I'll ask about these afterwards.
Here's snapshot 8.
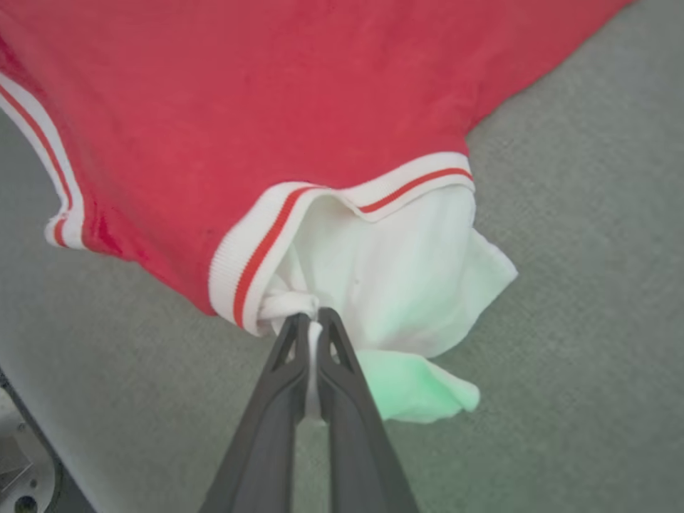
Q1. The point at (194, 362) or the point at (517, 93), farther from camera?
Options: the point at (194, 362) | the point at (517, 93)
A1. the point at (517, 93)

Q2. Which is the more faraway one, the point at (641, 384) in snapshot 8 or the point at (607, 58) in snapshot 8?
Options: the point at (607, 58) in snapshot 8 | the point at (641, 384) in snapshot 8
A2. the point at (607, 58) in snapshot 8

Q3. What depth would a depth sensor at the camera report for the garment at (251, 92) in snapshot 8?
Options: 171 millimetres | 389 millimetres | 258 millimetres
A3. 171 millimetres

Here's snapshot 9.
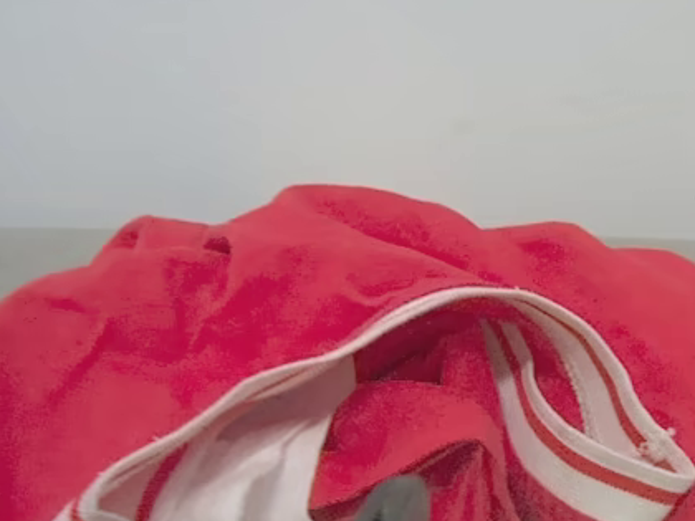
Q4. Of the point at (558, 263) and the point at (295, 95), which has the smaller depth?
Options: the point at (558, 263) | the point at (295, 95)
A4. the point at (558, 263)

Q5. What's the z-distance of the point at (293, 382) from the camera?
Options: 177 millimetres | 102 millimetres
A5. 177 millimetres

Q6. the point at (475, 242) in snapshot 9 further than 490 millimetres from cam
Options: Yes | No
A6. No

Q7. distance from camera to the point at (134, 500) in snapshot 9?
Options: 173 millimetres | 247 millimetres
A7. 173 millimetres

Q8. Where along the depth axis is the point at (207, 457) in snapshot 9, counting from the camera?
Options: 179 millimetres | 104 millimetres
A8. 179 millimetres

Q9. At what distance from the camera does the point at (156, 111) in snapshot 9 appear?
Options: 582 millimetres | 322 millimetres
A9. 582 millimetres

